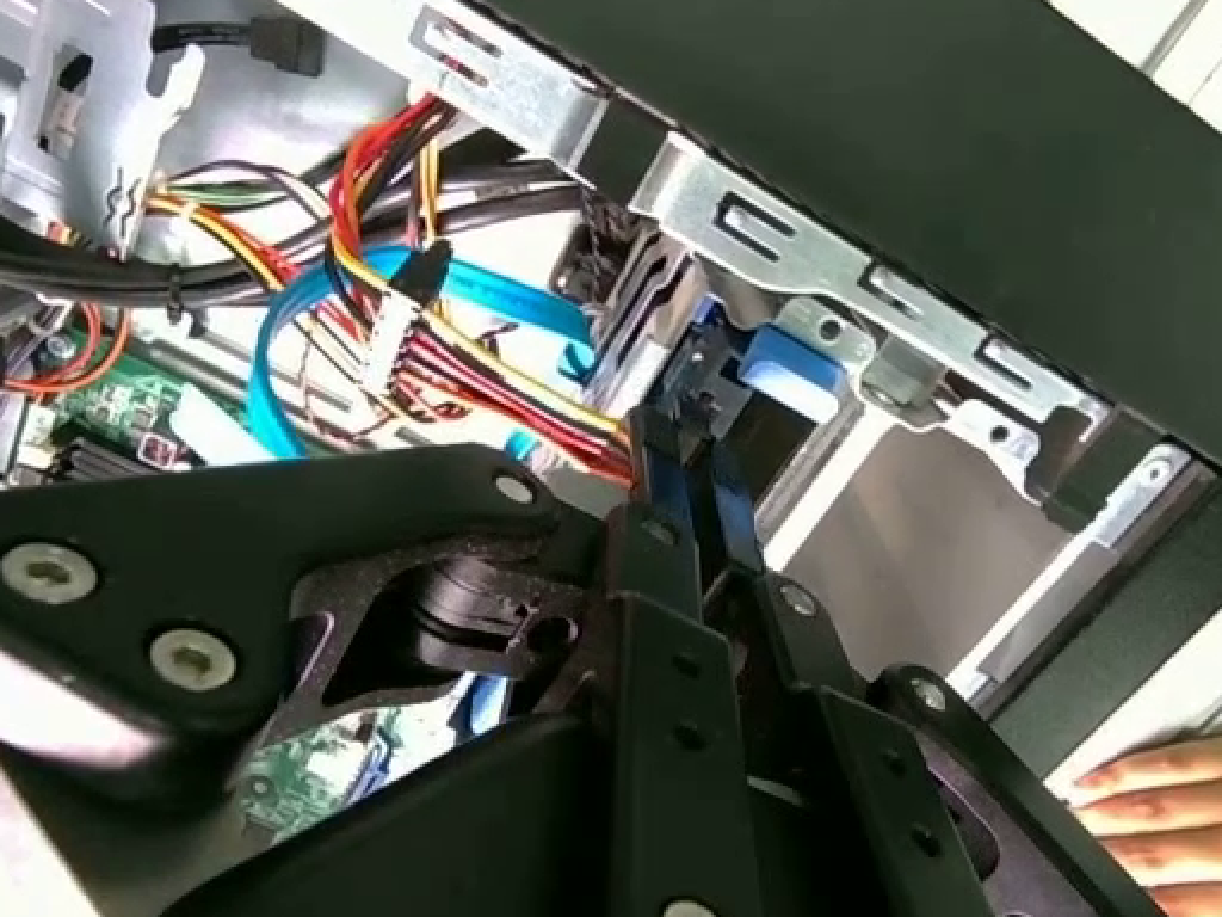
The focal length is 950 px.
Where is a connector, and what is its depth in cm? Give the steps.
Location: (289, 44)
Edges: (252, 42), (323, 49)
Span in pixels = √((323 − 252)² + (49 − 42)²) = 71 px
True span ≈ 2.0 cm
Depth = focal length × true span / span in pixels = 950 × 2.0 / 71 = 26.8 cm
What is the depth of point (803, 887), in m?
0.084
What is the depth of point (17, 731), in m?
0.065
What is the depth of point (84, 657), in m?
0.064
